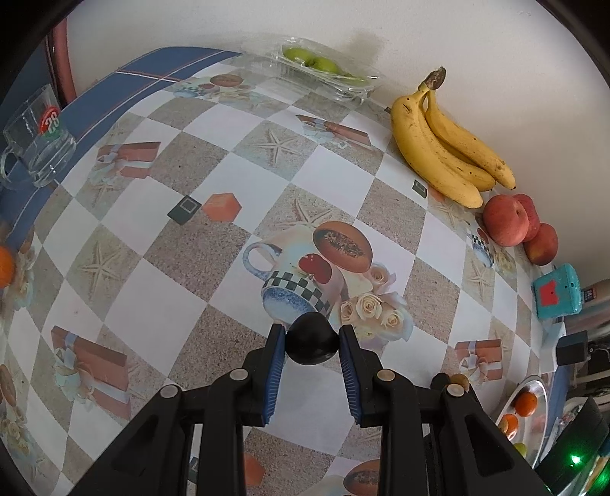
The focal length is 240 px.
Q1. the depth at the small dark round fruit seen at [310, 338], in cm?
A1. 11.3 centimeters.

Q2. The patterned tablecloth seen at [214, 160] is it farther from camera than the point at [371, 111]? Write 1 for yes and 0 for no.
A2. 0

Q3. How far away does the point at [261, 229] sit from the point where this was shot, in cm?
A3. 17.6 centimeters.

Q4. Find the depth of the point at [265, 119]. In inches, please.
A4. 8.5 inches.

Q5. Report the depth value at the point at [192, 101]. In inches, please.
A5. 8.0 inches.

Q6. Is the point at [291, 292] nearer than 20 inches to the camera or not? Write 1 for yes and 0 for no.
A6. 1

